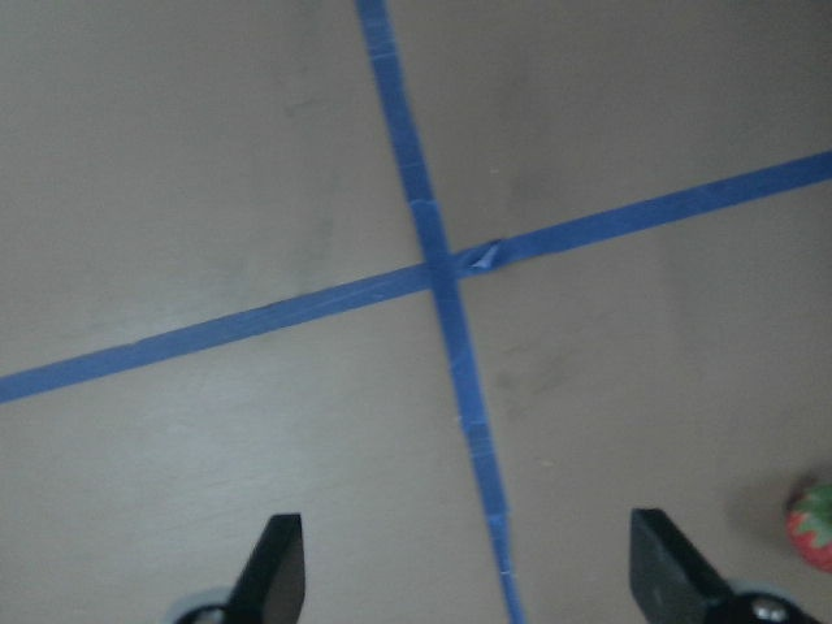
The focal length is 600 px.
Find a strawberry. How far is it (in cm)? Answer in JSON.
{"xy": [810, 512], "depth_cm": 22.4}
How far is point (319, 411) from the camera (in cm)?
23.3
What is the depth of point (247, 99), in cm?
21.1
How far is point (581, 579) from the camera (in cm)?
24.7
